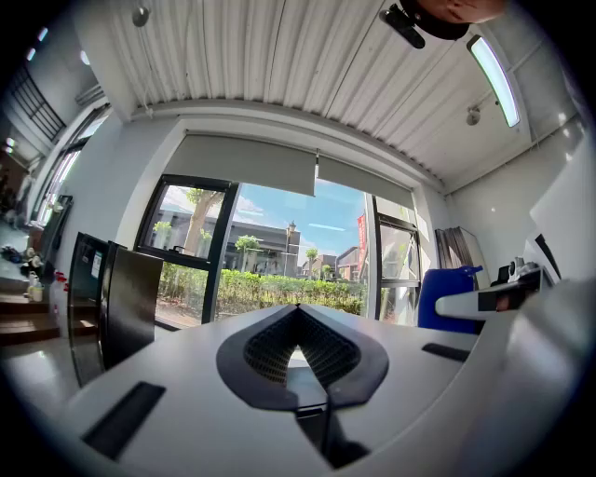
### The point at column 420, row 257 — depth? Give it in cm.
The point at column 420, row 257 sits about 172.8 centimetres away.

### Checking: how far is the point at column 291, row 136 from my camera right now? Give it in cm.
Somewhere near 147.8 centimetres.

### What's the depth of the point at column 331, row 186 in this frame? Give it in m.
Depth: 1.695 metres.

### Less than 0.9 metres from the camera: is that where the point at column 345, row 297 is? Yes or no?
no

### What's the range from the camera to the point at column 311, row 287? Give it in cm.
I'd say 137.3 centimetres.

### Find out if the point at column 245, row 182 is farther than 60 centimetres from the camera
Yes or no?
yes

